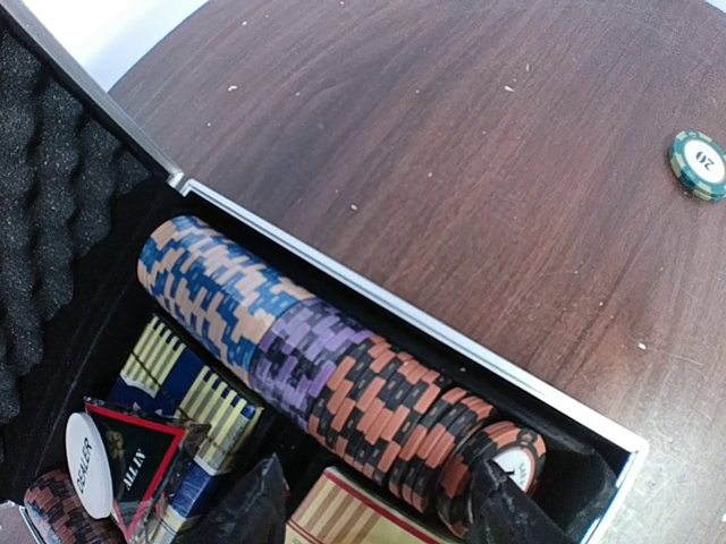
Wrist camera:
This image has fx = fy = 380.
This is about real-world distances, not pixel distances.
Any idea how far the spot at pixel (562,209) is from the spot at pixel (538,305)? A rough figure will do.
Approximately 5cm
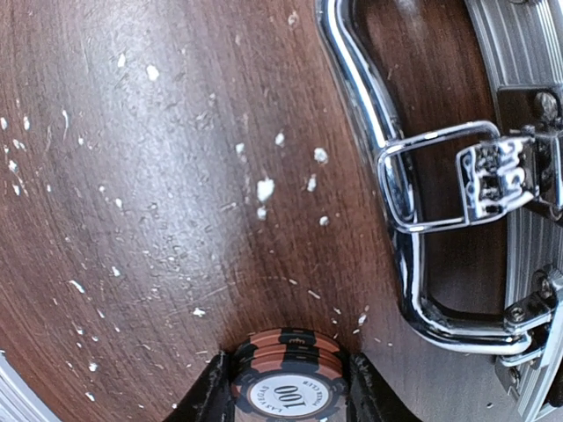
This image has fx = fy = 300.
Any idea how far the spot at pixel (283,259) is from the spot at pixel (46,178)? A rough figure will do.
Approximately 8cm
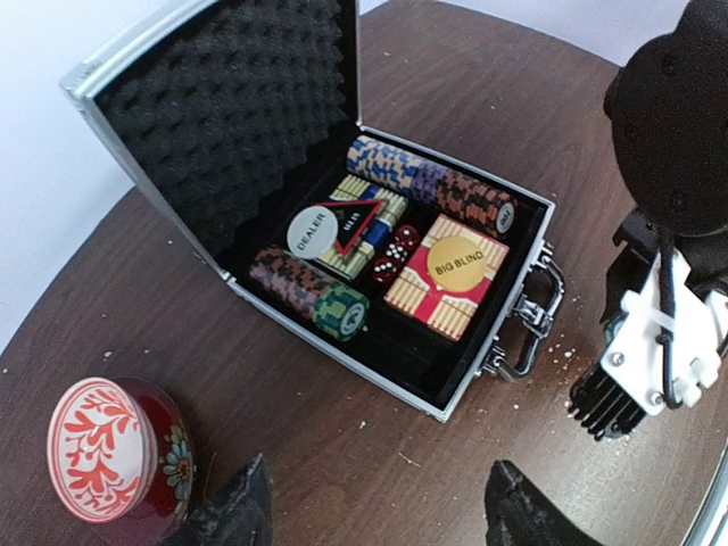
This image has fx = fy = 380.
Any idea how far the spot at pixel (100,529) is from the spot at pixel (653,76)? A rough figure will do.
Approximately 45cm
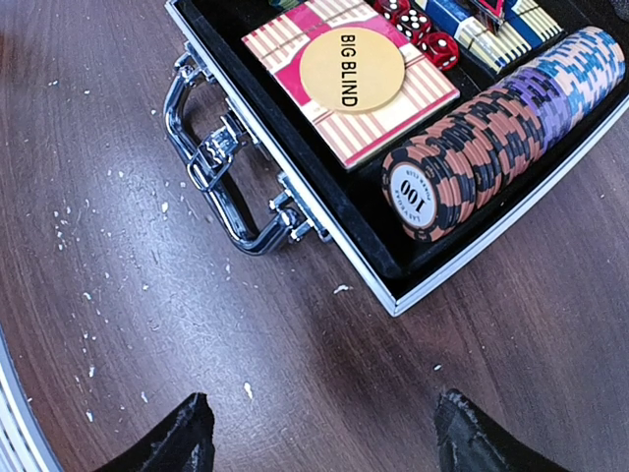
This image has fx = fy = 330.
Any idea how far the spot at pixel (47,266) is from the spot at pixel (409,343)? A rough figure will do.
Approximately 23cm
